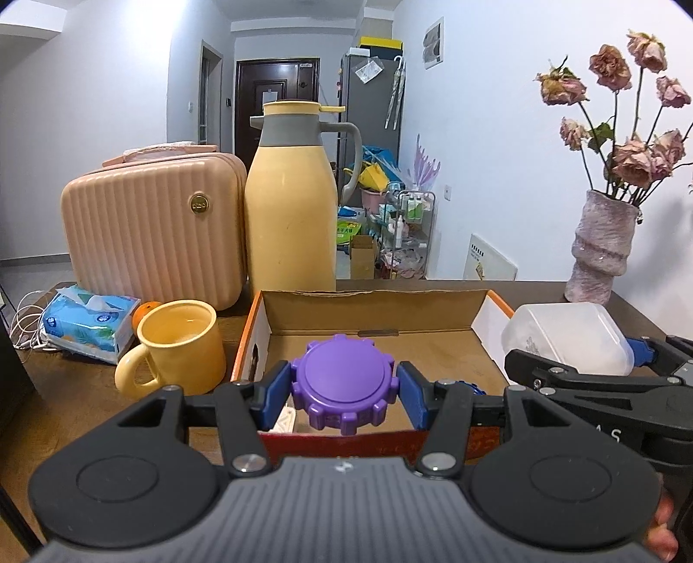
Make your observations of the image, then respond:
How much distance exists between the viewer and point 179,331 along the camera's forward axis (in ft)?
1.203

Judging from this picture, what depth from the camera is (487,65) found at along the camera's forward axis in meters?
1.167

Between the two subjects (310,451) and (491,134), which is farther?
(491,134)

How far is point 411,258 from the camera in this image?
2.189 meters

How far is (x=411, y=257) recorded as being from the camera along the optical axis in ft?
7.169

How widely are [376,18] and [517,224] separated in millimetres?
3122

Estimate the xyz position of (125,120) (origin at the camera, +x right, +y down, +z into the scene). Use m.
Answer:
(-1.836, -1.411, 1.962)

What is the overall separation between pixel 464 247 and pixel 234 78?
4.102 metres

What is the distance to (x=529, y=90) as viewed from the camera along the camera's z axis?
92.7 cm

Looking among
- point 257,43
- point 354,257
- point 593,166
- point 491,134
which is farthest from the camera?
point 257,43

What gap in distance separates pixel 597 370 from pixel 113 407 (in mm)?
449

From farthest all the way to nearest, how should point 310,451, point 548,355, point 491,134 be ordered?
1. point 491,134
2. point 310,451
3. point 548,355

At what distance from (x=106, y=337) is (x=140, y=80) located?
8.820 feet

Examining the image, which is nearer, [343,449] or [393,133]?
[343,449]

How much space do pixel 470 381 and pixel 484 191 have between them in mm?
1277

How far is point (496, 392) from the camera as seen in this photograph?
35.4cm

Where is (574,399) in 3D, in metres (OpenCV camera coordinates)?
(0.088, 0.042, 0.096)

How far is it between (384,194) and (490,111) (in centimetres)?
120.0

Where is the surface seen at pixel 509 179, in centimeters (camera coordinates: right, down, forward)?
(68.7, -46.3, 118.1)

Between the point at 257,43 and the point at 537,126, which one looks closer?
the point at 537,126

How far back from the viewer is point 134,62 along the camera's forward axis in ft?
5.700

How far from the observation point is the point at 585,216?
20.00 inches

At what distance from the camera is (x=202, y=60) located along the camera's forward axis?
2.497 meters
